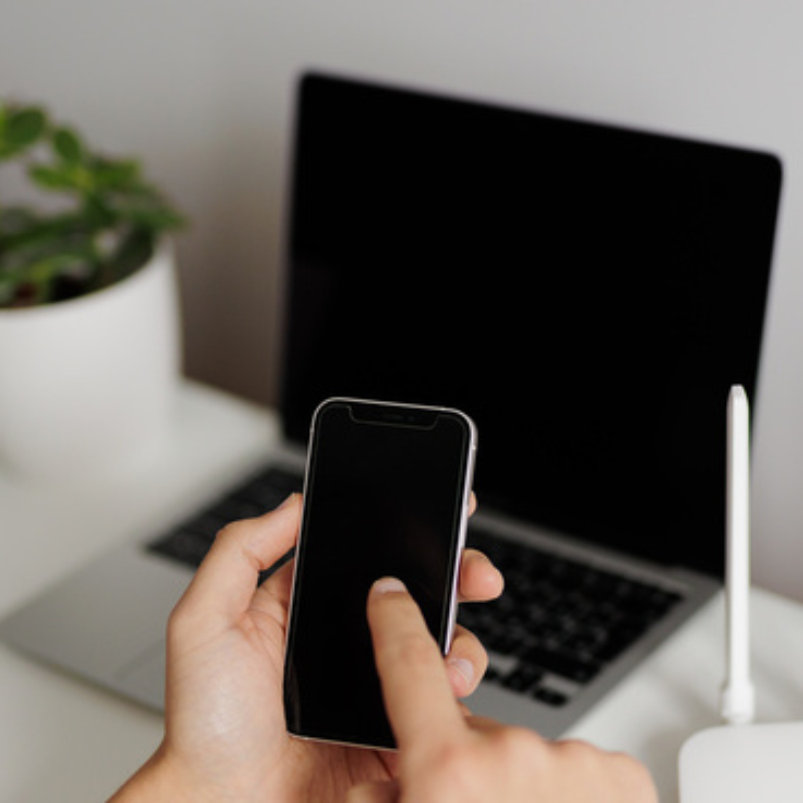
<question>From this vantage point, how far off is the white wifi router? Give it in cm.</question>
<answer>77.8 centimeters</answer>
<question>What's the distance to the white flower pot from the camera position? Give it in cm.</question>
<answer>93.9 centimeters</answer>
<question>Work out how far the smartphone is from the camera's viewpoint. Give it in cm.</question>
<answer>74.1 centimeters</answer>
